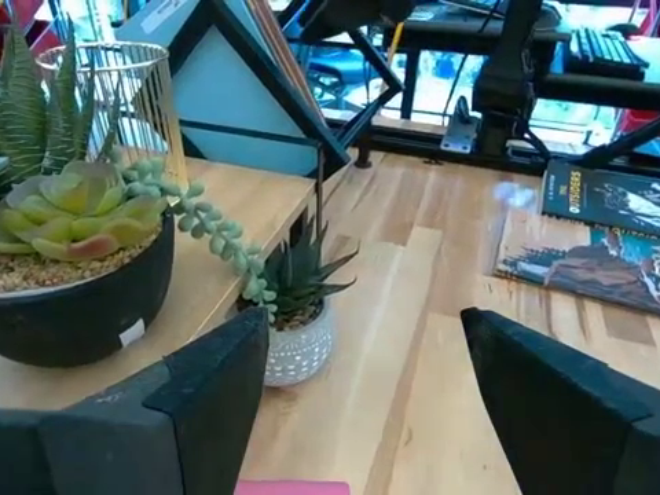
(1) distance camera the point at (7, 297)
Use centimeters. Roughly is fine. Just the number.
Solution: 16
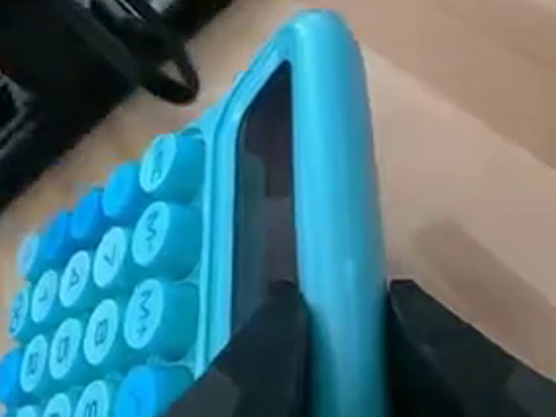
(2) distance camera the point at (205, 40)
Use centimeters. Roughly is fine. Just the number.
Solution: 29
